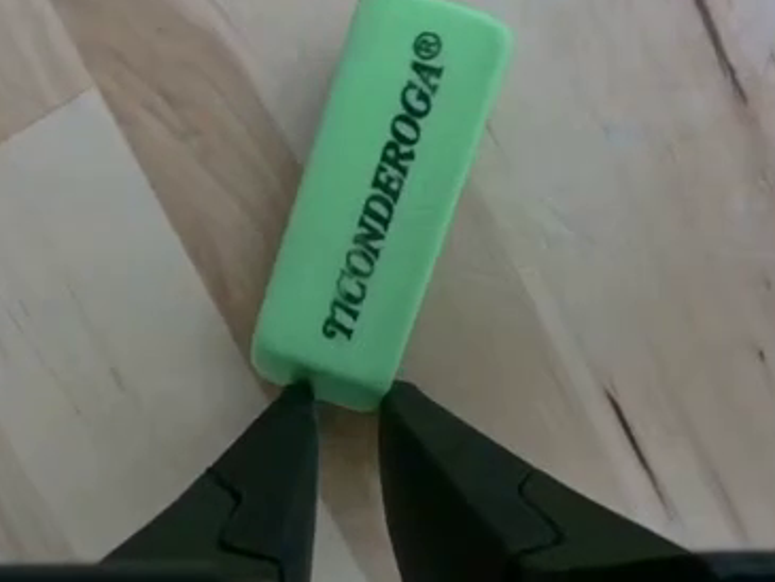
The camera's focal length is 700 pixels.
The Euclidean distance from the gripper fingertips to the green eraser at column 385, row 194 is 37mm.
